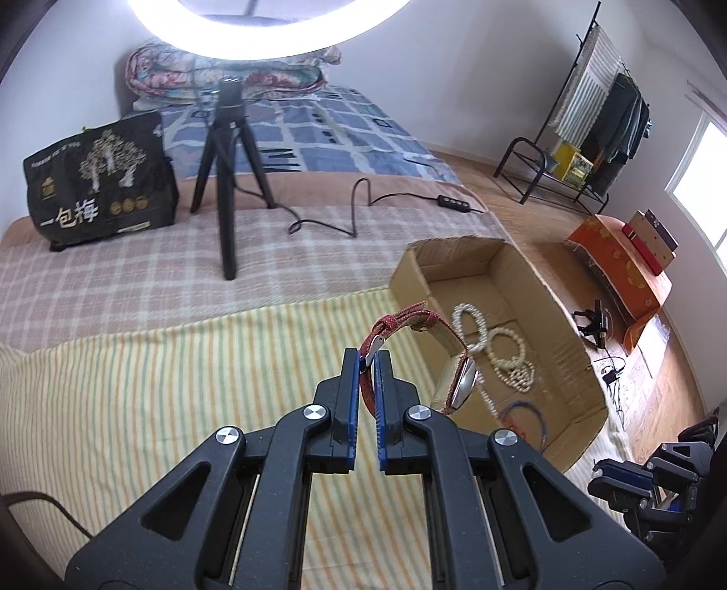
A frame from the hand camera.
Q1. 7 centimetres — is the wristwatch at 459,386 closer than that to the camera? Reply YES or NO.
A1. NO

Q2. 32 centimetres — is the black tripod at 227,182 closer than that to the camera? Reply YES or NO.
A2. YES

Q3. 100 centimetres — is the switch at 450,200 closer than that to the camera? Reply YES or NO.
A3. YES

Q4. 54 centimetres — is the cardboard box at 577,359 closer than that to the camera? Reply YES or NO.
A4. YES

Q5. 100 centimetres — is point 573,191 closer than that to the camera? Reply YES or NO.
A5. NO

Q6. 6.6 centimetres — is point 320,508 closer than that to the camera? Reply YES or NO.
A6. NO

